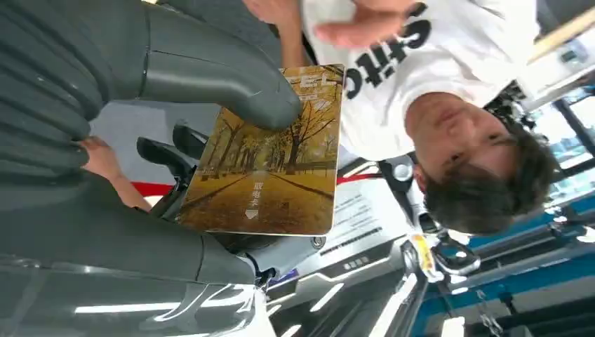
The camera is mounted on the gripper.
Q1. How far from the camera would you say point (343, 241) is?
A1. It's about 7.40 m away.

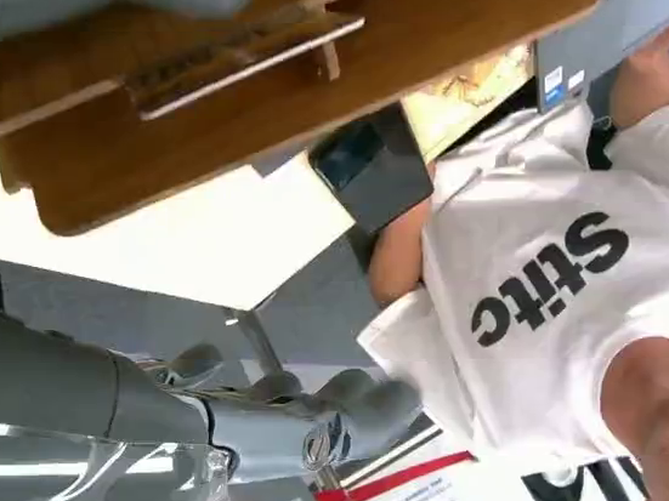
Q2. How far from the camera would you say point (532, 210) is?
A2. It's about 0.71 m away.

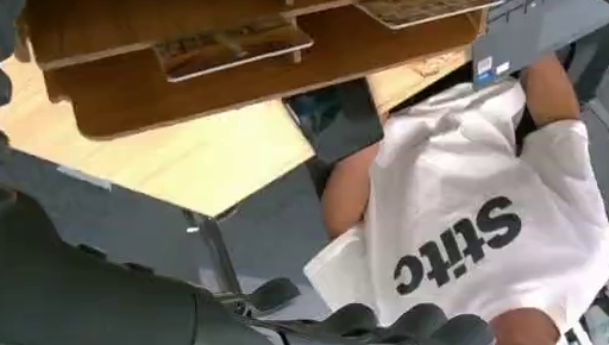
Q3. How far from the camera would you say point (582, 288) is?
A3. It's about 0.71 m away.

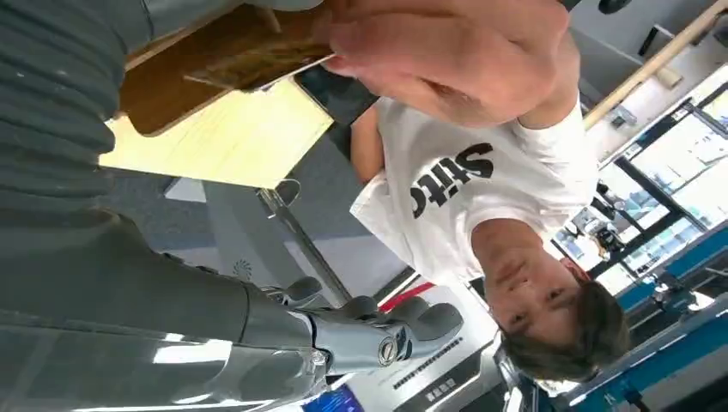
Q4. How far from the camera would you say point (475, 318) is?
A4. It's about 6.98 m away.

